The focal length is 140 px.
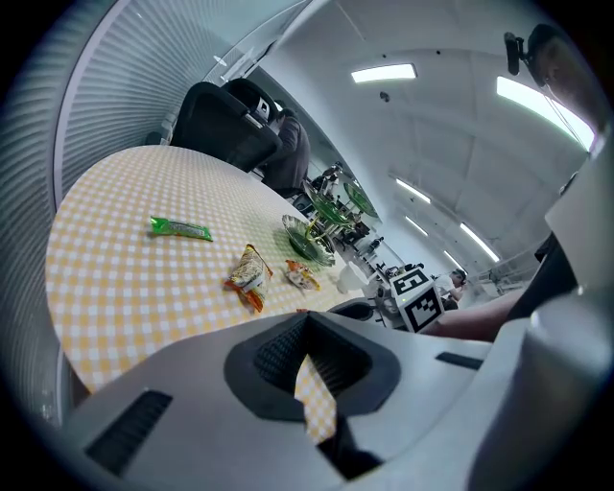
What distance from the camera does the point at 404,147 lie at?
2951 mm

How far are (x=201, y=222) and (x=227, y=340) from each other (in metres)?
0.277

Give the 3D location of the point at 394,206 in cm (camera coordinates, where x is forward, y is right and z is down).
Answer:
(528.2, 359.2, -151.7)

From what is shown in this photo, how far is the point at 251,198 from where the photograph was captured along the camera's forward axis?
1.740 ft

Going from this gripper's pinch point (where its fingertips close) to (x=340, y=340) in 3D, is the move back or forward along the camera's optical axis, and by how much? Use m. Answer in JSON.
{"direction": "back", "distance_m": 0.042}

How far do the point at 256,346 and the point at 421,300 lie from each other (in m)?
0.212

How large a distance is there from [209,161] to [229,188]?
0.673 ft

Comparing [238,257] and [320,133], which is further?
[320,133]

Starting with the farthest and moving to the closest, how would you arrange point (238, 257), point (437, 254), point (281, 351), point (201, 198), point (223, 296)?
point (437, 254)
point (201, 198)
point (238, 257)
point (223, 296)
point (281, 351)

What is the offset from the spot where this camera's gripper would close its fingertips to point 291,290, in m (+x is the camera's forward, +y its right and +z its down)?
(0.201, -0.042, 0.049)

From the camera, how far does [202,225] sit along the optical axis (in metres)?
0.251

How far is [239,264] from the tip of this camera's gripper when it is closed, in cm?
16.3

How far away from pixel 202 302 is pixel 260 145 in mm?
734

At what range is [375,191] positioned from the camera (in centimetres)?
484.2

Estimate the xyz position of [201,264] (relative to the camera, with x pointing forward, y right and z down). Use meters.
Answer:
(0.197, -0.163, 0.032)

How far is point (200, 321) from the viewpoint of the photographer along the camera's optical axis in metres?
0.139

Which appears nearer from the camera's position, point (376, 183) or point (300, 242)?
point (300, 242)

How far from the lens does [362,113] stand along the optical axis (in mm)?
2712

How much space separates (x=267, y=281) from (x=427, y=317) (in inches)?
9.95

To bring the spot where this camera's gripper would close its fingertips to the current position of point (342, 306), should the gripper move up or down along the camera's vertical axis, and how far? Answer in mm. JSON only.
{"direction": "down", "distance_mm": 66}

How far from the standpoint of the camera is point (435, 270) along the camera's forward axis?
4321mm

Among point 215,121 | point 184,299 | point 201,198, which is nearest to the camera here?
point 184,299

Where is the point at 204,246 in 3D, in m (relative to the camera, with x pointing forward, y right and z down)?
(0.223, -0.177, 0.006)

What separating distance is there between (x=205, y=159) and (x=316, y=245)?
58.1cm

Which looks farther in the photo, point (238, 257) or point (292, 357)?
point (238, 257)

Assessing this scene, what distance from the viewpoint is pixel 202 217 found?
0.873 feet

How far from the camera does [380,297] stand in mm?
231
